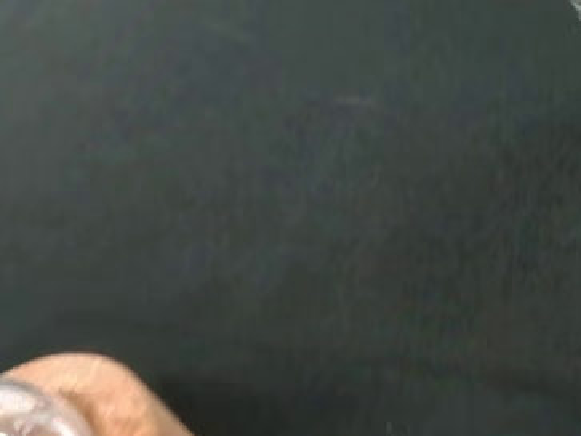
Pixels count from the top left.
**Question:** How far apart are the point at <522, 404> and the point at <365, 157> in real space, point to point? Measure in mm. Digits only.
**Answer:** 105

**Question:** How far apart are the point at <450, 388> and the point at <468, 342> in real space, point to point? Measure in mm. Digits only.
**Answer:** 13

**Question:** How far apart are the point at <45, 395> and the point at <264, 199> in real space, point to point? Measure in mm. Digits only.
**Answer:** 104

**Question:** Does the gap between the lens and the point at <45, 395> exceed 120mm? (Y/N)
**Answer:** Y

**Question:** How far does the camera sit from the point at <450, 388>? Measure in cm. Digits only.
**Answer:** 22.5

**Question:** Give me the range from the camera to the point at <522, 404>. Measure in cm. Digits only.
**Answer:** 21.4

